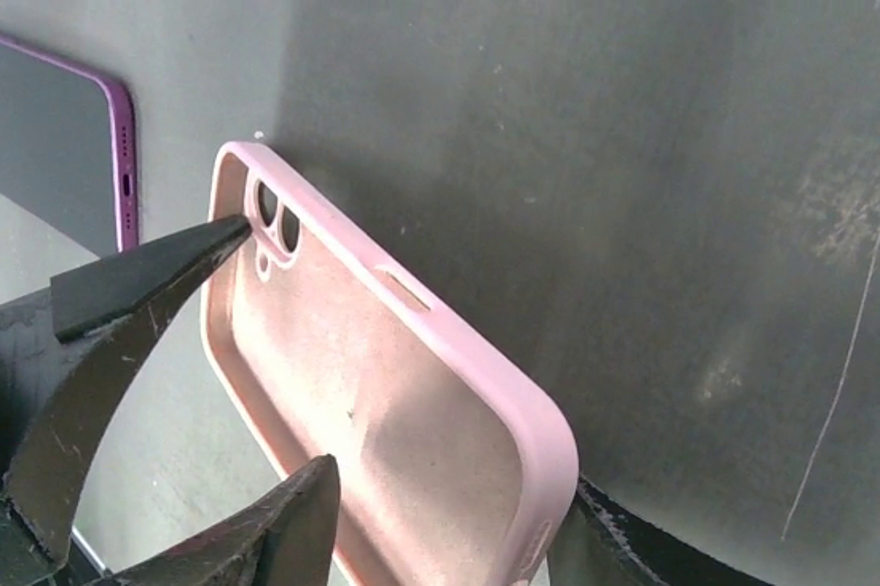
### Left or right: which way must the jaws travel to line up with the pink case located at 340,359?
Pretty sure it's left.

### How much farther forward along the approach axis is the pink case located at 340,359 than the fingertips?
Estimated 3.6 cm.

